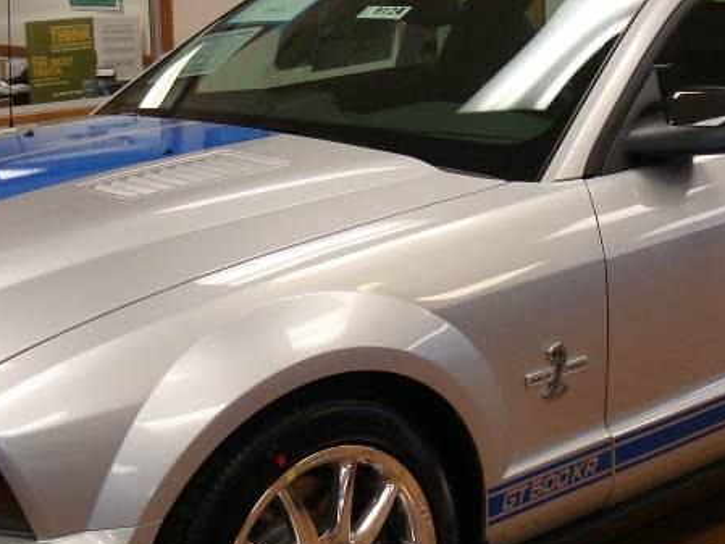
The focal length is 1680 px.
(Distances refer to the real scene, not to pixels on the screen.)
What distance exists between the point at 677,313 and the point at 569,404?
1.15 ft

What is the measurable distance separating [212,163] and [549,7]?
2.71 ft

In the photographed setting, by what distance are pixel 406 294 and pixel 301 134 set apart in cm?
71

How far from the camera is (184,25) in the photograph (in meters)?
7.48

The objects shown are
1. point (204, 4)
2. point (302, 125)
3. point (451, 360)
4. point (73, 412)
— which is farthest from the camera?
point (204, 4)

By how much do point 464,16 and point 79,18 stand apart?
391cm

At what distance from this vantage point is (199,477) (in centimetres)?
259

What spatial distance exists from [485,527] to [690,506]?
1314 mm

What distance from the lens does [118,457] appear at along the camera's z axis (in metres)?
2.47

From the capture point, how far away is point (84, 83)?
23.9 ft

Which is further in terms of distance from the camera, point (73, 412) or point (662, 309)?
point (662, 309)

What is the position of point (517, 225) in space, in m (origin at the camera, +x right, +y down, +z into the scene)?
(0.28, -0.09, 3.09)

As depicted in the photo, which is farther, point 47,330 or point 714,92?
point 714,92

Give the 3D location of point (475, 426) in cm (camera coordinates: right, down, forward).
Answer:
(20, 28, 299)

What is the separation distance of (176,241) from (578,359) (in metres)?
0.82

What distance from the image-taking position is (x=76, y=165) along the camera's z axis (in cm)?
336

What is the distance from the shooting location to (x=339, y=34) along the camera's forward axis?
3.84m

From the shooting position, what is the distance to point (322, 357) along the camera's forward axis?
2.70 metres

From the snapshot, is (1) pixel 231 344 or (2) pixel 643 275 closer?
(1) pixel 231 344

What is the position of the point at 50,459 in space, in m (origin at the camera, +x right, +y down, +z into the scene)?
(-0.45, 0.27, 2.41)

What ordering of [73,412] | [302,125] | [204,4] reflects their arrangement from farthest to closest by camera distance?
[204,4], [302,125], [73,412]

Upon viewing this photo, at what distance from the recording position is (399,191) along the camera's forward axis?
3.10 metres

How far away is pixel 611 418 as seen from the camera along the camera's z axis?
10.8 ft
